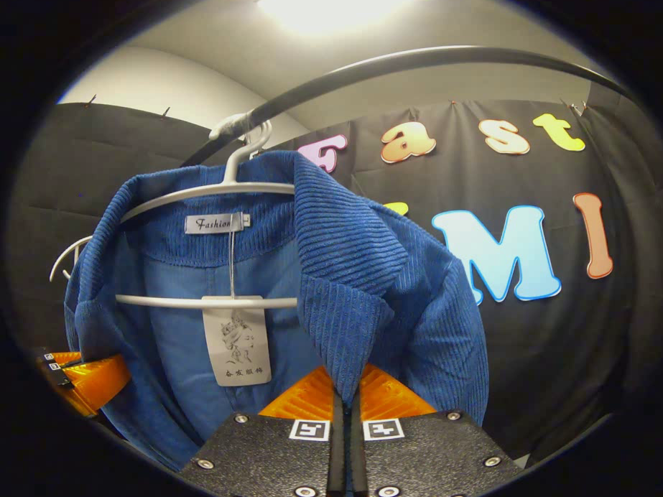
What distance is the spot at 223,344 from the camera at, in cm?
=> 14.7 cm
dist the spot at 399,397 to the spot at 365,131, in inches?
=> 42.5 in
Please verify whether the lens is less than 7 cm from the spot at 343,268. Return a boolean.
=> false
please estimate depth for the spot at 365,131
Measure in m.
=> 0.911 m
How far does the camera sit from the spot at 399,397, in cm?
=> 8.3 cm
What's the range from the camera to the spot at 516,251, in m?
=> 0.469 m
